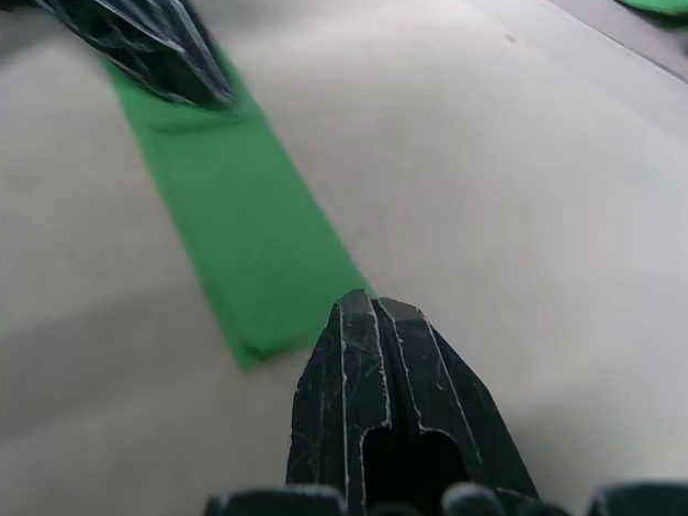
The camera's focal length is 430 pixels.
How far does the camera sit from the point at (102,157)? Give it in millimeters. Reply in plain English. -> Seen from the camera, the point at (102,157) lies at a depth of 113 mm.
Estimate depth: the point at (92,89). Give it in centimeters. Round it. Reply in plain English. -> In camera coordinates, the point at (92,89) has a depth of 12 cm.
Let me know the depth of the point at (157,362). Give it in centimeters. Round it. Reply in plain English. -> Along the camera's viewing axis, the point at (157,362) is 9 cm out.
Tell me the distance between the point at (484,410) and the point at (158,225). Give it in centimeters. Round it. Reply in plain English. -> As the crow flies, the point at (484,410) to the point at (158,225) is 9 cm.
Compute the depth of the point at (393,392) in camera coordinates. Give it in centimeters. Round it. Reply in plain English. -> The range from the camera to the point at (393,392) is 7 cm.
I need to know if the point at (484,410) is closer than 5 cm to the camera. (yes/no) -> No
